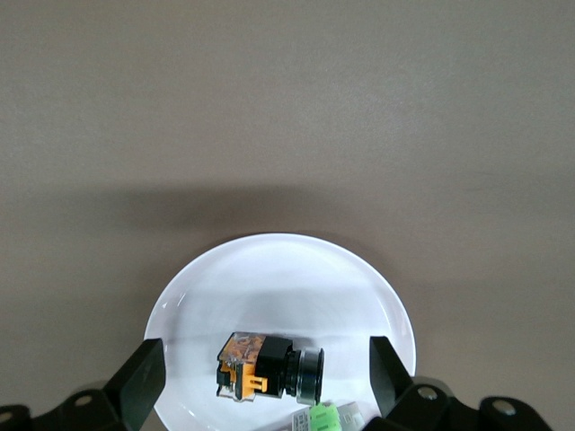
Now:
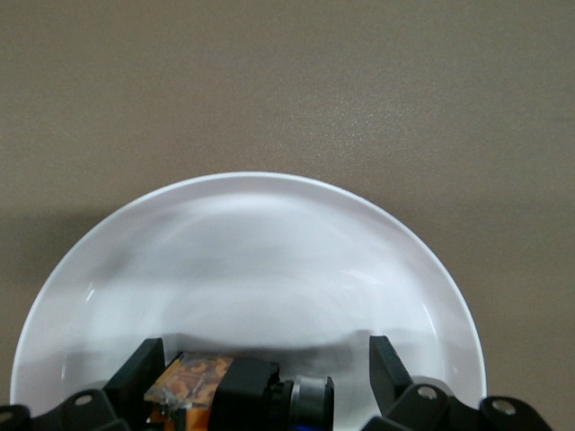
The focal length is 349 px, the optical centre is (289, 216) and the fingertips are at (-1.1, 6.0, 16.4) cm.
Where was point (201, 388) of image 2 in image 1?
[249, 353]
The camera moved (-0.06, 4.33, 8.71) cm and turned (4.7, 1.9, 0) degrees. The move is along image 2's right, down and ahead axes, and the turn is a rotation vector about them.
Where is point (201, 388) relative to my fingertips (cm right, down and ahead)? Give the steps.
Match in image 1: (249, 353)
Lens distortion: small
Without the rotation = (249, 353) rotated by (-4.7, -1.9, 0) degrees = (236, 388)
Disparity in x = 236 - 201 = 35 px
Pixels from centre = 236 - 289 = -53 px
Depth = (focal length * move right - pixels from centre * move ahead) / disparity = (349 * (-0.06) - (-53) * 8.71) / 35 = (-20.94 - (-461.63)) / 35 = 440.69 / 35 = 12.6 cm
Right of the camera = (x - centre x) * depth / focal length = (201 - 289) * 12.6 / 349 = -3.2 cm
Down from the camera = (y - centre y) * depth / focal length = (388 - 216) * 12.6 / 349 = 6.2 cm
Offset = (right, down, depth) - fingertips = (-3.2, 6.2, 12.6) - (-1.1, 6.0, 16.4) = (-2.1, 0.2, -3.8) cm
Between the fingers? maybe
